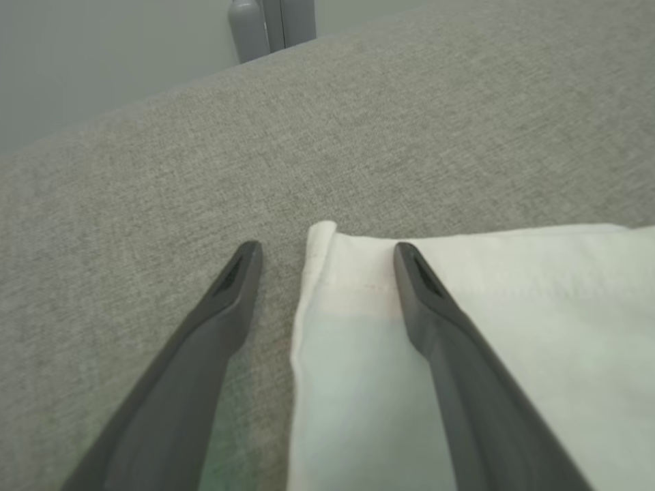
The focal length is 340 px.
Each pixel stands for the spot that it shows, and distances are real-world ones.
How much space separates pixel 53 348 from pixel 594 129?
19.2 centimetres

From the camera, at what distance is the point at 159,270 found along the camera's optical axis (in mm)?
101

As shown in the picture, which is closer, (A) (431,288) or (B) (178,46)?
(A) (431,288)

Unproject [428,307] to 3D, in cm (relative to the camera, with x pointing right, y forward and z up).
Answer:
(2.4, 7.9, -1.4)

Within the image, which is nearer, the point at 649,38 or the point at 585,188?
the point at 585,188

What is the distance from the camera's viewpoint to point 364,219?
10.5 cm

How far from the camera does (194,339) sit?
7.0 centimetres

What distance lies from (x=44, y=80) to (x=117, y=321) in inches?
15.41

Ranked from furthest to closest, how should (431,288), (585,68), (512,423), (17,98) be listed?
1. (17,98)
2. (585,68)
3. (431,288)
4. (512,423)

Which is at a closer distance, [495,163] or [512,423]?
[512,423]

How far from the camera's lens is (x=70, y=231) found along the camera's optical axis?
107 mm

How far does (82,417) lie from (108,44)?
39.2 cm

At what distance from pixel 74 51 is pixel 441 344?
1.441ft

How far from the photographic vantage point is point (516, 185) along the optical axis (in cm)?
10.9

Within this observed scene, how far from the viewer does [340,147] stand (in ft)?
0.390

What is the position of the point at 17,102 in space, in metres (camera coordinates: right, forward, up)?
(-0.338, 0.333, 0.156)

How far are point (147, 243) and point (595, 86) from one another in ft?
0.581

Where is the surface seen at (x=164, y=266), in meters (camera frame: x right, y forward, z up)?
(-0.051, 0.102, -0.006)

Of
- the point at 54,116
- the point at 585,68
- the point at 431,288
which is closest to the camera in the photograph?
the point at 431,288

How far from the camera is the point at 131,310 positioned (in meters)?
0.096

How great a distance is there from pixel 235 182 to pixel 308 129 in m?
0.034

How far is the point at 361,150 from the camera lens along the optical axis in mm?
118

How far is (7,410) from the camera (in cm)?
8.5
